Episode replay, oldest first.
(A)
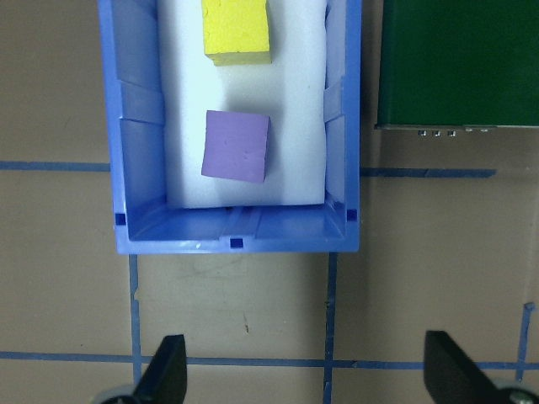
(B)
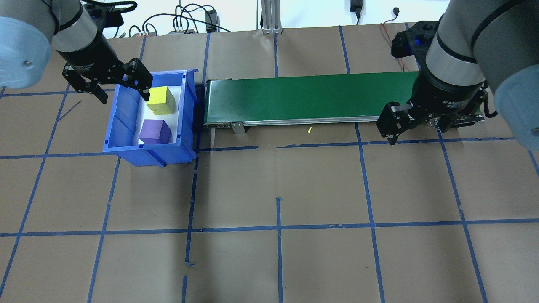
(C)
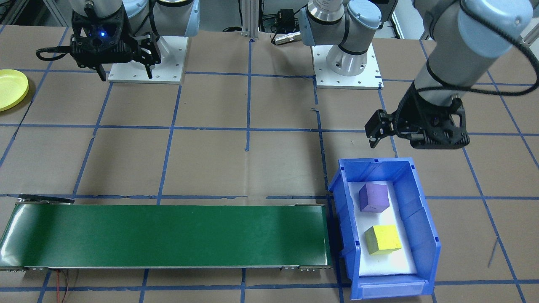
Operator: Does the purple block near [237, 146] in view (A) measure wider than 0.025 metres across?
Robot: yes
